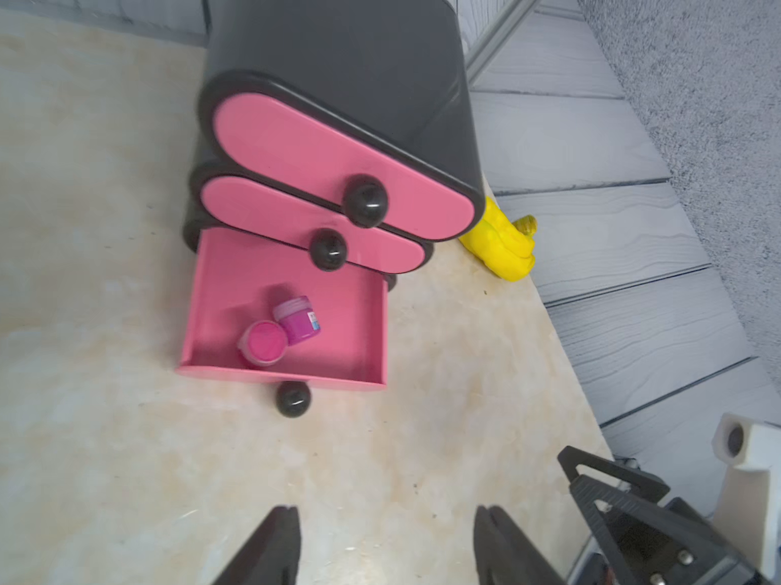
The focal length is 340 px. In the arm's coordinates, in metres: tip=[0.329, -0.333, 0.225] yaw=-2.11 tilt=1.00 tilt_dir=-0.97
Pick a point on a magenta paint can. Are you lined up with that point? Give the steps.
Magenta paint can: at (296, 317)
Where the gripper would land if it went straight down: (222, 485)
Error right in the picture ≈ 0.032 m
Error up in the picture ≈ 0.122 m
Picture right, in the arm's axes = (cos(yaw), sin(yaw)) = (cos(-2.11), sin(-2.11)) = (-0.513, -0.858)
Picture up, in the arm's axes = (-sin(yaw), cos(yaw)) = (0.858, -0.513)
Move = error right * picture right + error up * picture up = 0.032 * (-0.513, -0.858) + 0.122 * (0.858, -0.513) = (0.088, -0.090) m
Goal = tip + move = (0.329, -0.333) + (0.088, -0.090) = (0.417, -0.423) m
Distance to move = sqrt(0.088^2 + (-0.090)^2) = 0.126 m
Lined up (within 0.02 m)? 0.126 >= 0.02, so no
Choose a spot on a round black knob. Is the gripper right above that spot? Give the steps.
Round black knob: at (366, 199)
Where the gripper would land if it went straight down: (222, 485)
Error right in the picture ≈ 0.028 m
Error up in the picture ≈ 0.151 m
Picture right, in the arm's axes = (cos(yaw), sin(yaw)) = (cos(-2.11), sin(-2.11)) = (-0.513, -0.858)
Picture up, in the arm's axes = (-sin(yaw), cos(yaw)) = (0.858, -0.513)
Move = error right * picture right + error up * picture up = 0.028 * (-0.513, -0.858) + 0.151 * (0.858, -0.513) = (0.115, -0.101) m
Goal = tip + move = (0.329, -0.333) + (0.115, -0.101) = (0.444, -0.434) m
Distance to move = sqrt(0.115^2 + (-0.101)^2) = 0.153 m
Lined up (within 0.02 m)? 0.153 >= 0.02, so no
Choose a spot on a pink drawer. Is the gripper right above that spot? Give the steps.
Pink drawer: at (248, 205)
Where the gripper would land if it went straight down: (222, 485)
Error right in the picture ≈ -0.029 m, after correcting for the viewing angle (in raw pixels, the point is right of the landing spot)
Error up in the picture ≈ 0.158 m
Picture right, in the arm's axes = (cos(yaw), sin(yaw)) = (cos(-2.11), sin(-2.11)) = (-0.513, -0.858)
Picture up, in the arm's axes = (-sin(yaw), cos(yaw)) = (0.858, -0.513)
Move = error right * picture right + error up * picture up = -0.029 * (-0.513, -0.858) + 0.158 * (0.858, -0.513) = (0.150, -0.056) m
Goal = tip + move = (0.329, -0.333) + (0.150, -0.056) = (0.479, -0.389) m
Distance to move = sqrt(0.150^2 + (-0.056)^2) = 0.160 m
Lined up (within 0.02 m)? 0.160 >= 0.02, so no
